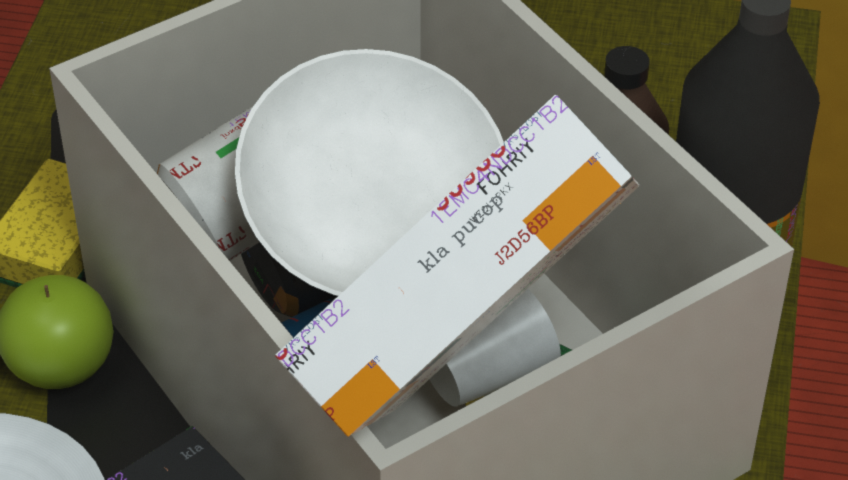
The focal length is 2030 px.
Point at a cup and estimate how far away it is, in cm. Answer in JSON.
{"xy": [500, 353], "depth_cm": 135.1}
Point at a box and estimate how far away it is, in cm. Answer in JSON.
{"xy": [457, 268], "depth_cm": 108.2}
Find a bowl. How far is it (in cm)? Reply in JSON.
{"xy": [354, 159], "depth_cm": 134.0}
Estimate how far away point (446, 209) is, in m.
1.08
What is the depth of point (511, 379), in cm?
136.5
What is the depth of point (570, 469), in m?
1.24
